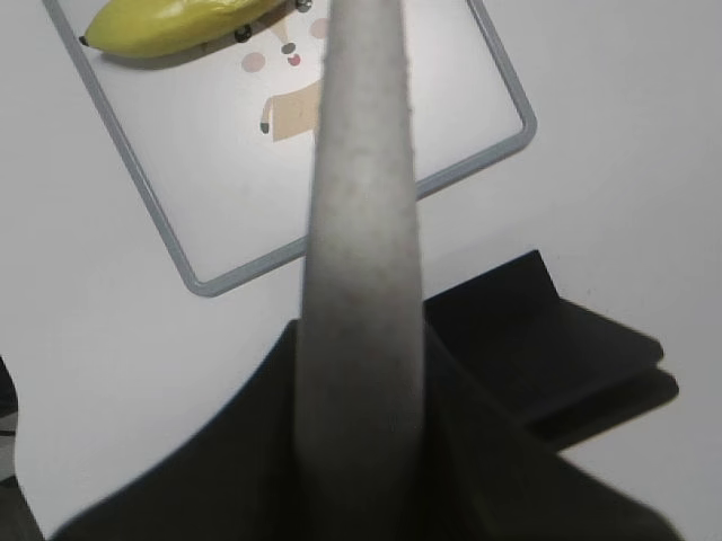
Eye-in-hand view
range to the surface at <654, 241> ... 32.3 cm
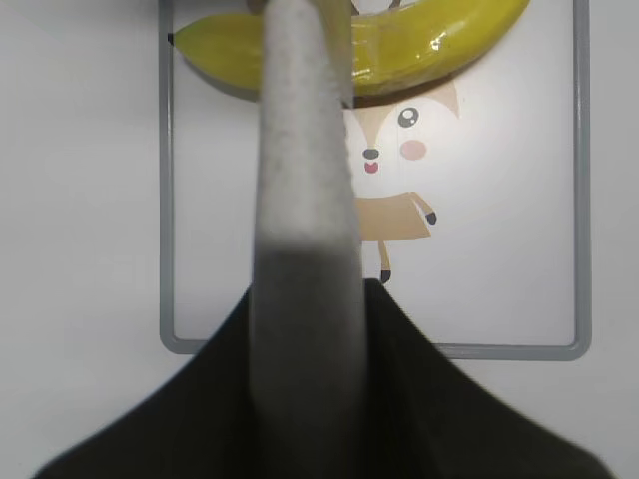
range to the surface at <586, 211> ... 24.7 cm
